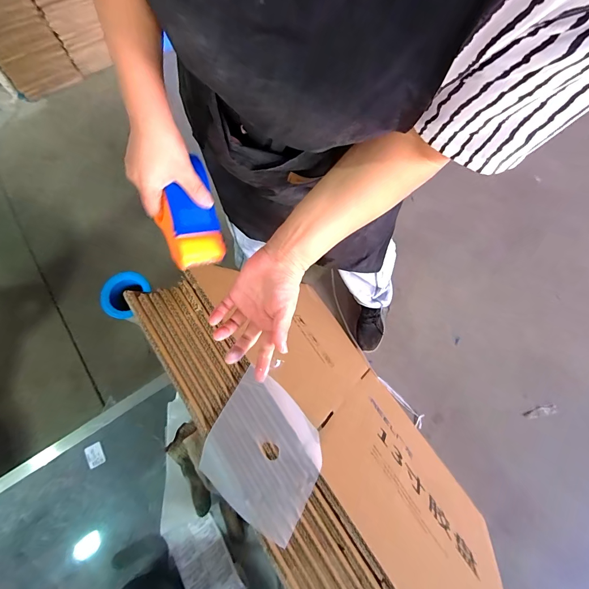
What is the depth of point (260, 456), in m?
0.469
